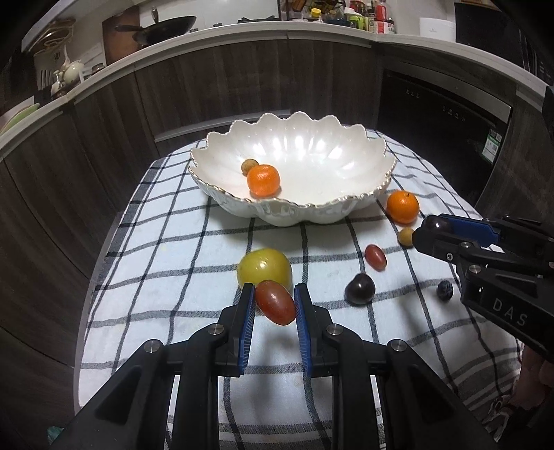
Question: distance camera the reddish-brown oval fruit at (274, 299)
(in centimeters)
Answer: Depth: 10.9 cm.

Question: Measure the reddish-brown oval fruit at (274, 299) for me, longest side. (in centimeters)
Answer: It's 2.8 cm long.

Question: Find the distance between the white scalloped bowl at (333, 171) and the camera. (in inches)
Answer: The camera is 12.7 in from the white scalloped bowl at (333, 171).

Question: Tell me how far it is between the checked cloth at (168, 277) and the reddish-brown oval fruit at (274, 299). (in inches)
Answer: About 6.1 in, straight-line.

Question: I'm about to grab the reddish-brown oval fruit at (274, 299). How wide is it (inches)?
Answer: It measures about 0.7 in.

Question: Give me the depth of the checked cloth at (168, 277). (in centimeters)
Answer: Maybe 21.0 cm.

